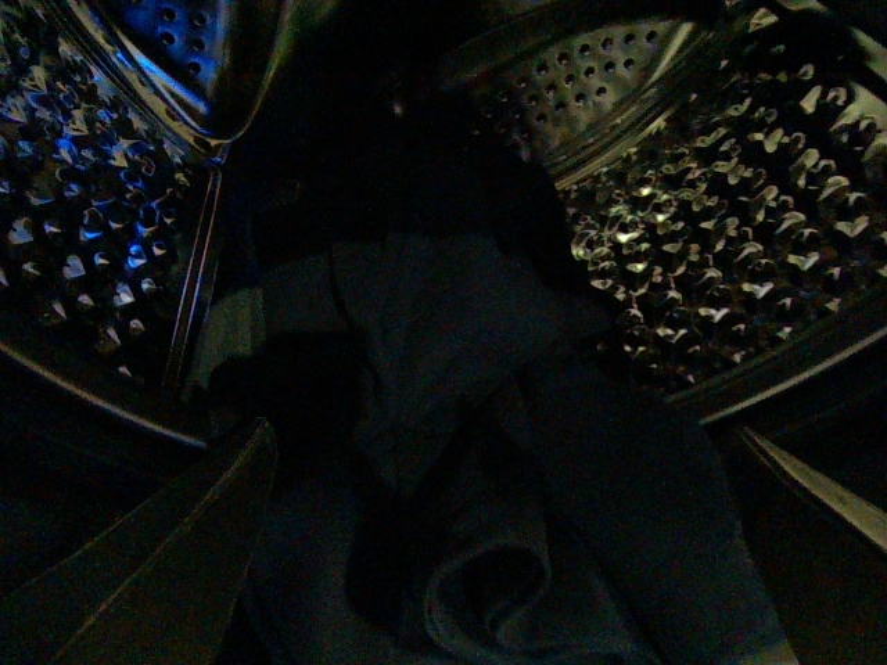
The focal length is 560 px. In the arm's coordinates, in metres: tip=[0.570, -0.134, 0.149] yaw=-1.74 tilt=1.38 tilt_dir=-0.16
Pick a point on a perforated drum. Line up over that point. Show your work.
Perforated drum: at (693, 208)
Where the gripper would land: (490, 637)
Offset right in the image ≈ 0.178 m
Offset up in the image ≈ 0.324 m
Image right, in the arm's axes = (cos(yaw), sin(yaw)) = (cos(-1.74), sin(-1.74)) = (-0.168, -0.986)
Image up, in the arm's axes = (-sin(yaw), cos(yaw)) = (0.986, -0.168)
Move = offset right × image right + offset up × image up = 0.178 × (-0.168, -0.986) + 0.324 × (0.986, -0.168) = (0.290, -0.230) m
Target = tip + move = (0.570, -0.134) + (0.290, -0.230) = (0.860, -0.364) m
Distance to move = √(0.290² + (-0.230)²) = 0.370 m
Lined up already (within 0.02 m)? 0.370 ≥ 0.02, so no
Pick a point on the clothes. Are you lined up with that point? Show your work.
Clothes: at (471, 417)
Where the gripper would land: (490, 637)
Offset right in the image ≈ -0.002 m
Offset up in the image ≈ 0.099 m
Image right, in the arm's axes = (cos(yaw), sin(yaw)) = (cos(-1.74), sin(-1.74)) = (-0.168, -0.986)
Image up, in the arm's axes = (-sin(yaw), cos(yaw)) = (0.986, -0.168)
Move = offset right × image right + offset up × image up = -0.002 × (-0.168, -0.986) + 0.099 × (0.986, -0.168) = (0.098, -0.015) m
Target = tip + move = (0.570, -0.134) + (0.098, -0.015) = (0.668, -0.149) m
Distance to move = √(0.098² + (-0.015)²) = 0.099 m
Lined up (within 0.02 m)? 0.099 ≥ 0.02, so no
